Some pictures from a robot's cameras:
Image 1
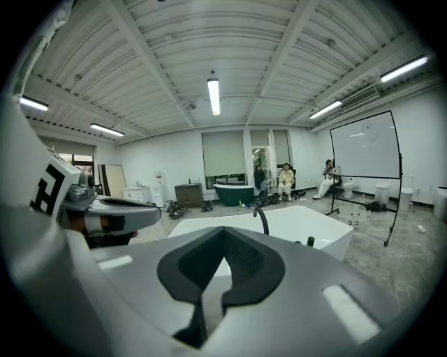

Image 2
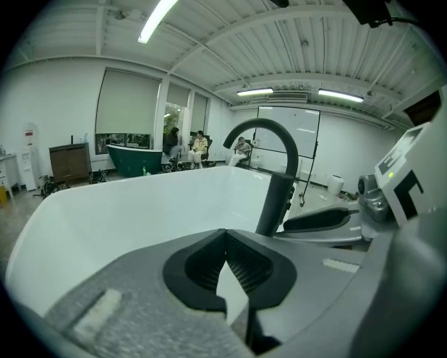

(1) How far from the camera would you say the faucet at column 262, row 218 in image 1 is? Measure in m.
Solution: 0.46 m
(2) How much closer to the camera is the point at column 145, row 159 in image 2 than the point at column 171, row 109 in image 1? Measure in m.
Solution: 0.32 m
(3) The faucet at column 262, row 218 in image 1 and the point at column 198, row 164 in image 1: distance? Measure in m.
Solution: 3.37 m
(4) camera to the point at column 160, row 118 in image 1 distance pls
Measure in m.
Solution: 2.62 m
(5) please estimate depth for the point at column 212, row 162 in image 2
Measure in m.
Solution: 3.70 m
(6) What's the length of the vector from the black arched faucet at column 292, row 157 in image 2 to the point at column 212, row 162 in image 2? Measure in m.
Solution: 3.57 m
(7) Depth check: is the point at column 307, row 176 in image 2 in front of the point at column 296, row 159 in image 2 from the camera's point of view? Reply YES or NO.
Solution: NO
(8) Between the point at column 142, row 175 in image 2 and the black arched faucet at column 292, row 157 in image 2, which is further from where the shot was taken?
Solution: the point at column 142, row 175 in image 2
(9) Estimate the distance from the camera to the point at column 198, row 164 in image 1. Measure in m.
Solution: 3.58 m
